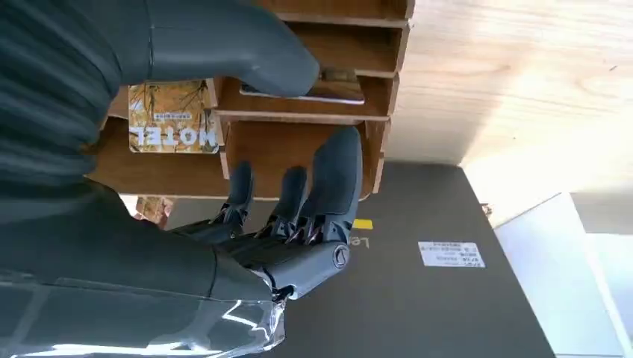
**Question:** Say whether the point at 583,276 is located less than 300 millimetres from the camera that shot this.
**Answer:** no

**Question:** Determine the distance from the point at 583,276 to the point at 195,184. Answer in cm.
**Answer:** approximately 58.1 centimetres

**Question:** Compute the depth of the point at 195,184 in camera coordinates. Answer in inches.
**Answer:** approximately 8.3 inches

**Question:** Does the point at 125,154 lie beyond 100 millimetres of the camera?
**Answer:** yes

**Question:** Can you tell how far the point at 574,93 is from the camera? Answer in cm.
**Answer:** approximately 33.6 centimetres

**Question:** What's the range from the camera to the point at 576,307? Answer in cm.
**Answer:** approximately 50.0 centimetres

